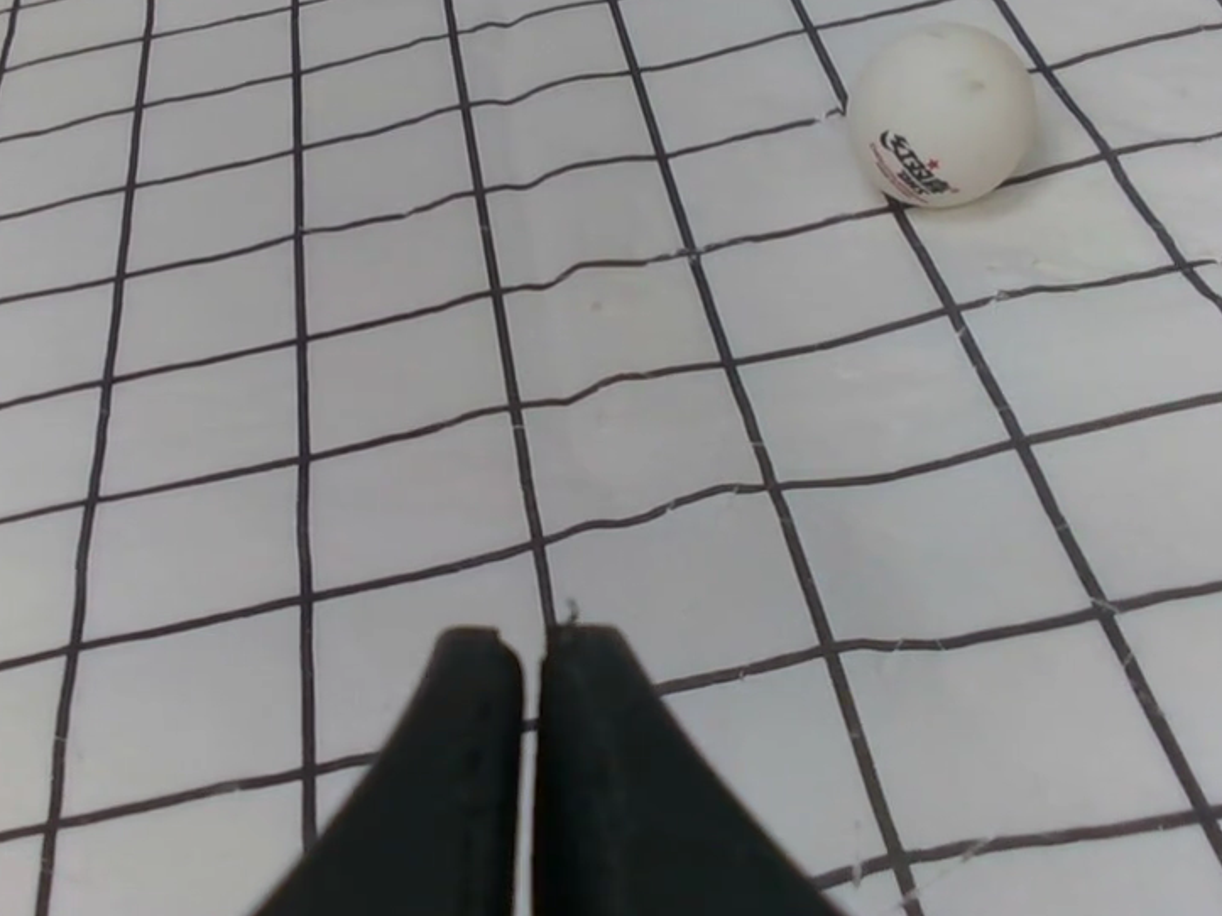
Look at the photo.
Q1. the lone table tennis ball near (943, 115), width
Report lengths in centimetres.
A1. approximately 3.9 cm

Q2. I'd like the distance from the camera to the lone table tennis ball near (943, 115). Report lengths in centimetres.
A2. approximately 32.0 cm

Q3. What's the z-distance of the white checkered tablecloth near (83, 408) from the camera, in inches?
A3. approximately 13.7 in

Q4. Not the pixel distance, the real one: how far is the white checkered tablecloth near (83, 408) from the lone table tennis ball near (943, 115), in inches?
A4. approximately 7.9 in

